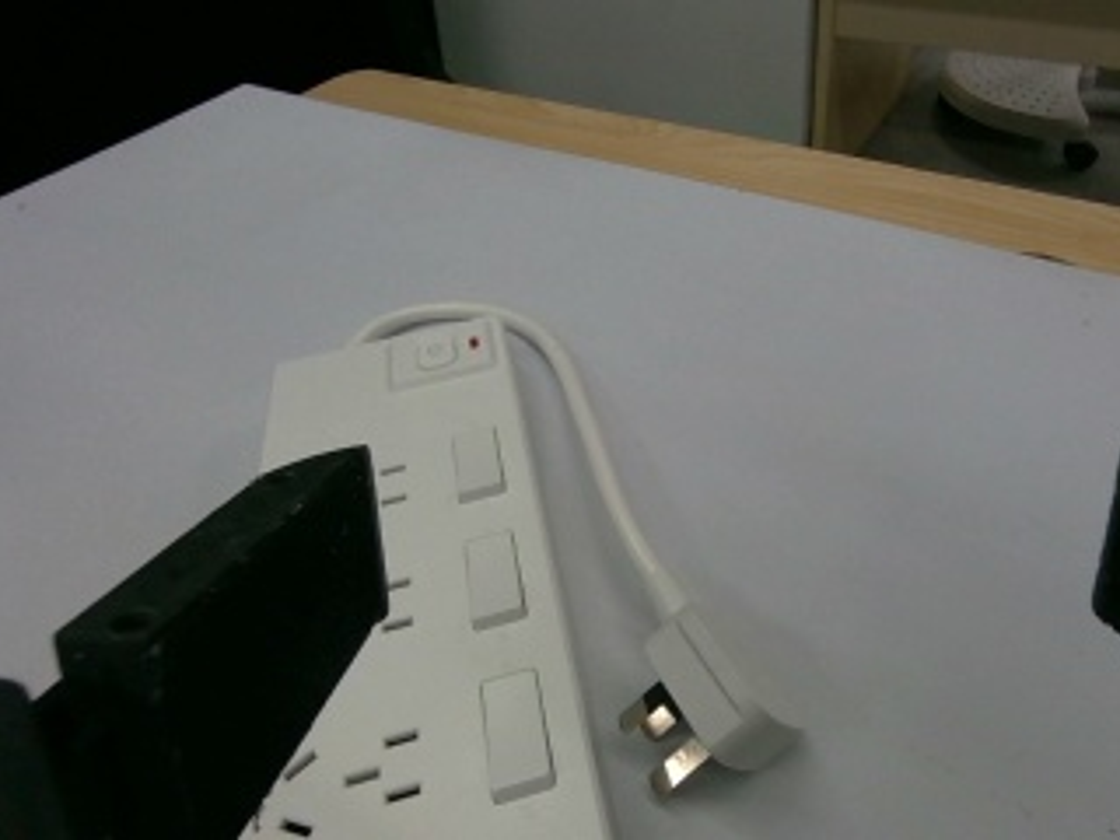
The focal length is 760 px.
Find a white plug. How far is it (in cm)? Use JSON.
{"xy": [715, 694], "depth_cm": 16.9}
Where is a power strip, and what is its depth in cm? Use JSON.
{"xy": [442, 754], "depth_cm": 17.2}
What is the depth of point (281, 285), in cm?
36.0
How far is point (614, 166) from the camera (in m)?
0.423
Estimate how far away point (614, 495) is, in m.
0.224
